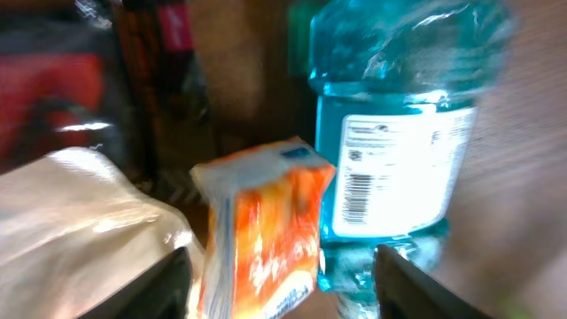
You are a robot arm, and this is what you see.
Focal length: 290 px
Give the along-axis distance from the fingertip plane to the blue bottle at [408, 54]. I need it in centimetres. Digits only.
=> 3.9
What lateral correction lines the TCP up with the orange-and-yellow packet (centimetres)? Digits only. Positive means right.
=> -0.6
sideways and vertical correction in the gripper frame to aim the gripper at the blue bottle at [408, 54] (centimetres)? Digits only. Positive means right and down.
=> (+4.6, -6.1)
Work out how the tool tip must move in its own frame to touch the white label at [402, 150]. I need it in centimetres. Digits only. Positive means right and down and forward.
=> (+4.9, -2.5, +3.6)
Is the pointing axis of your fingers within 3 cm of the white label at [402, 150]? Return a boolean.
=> false
